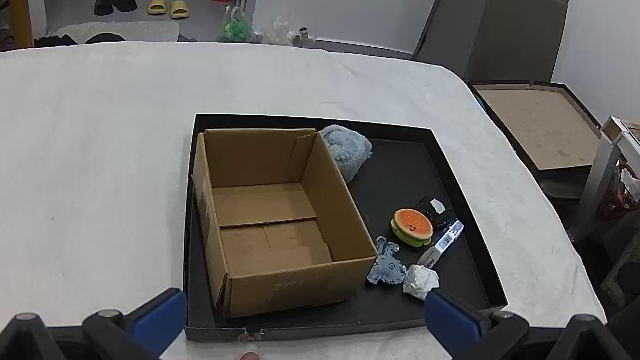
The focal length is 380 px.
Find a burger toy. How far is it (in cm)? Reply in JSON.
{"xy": [412, 226], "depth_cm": 47.9}
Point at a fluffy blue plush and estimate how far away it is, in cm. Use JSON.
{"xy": [347, 153], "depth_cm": 48.8}
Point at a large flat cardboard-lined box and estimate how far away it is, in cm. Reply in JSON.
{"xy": [540, 127], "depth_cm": 82.1}
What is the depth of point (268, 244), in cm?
43.4
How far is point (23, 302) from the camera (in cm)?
32.0
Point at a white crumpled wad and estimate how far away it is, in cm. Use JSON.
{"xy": [421, 281], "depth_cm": 42.0}
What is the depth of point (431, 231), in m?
0.48
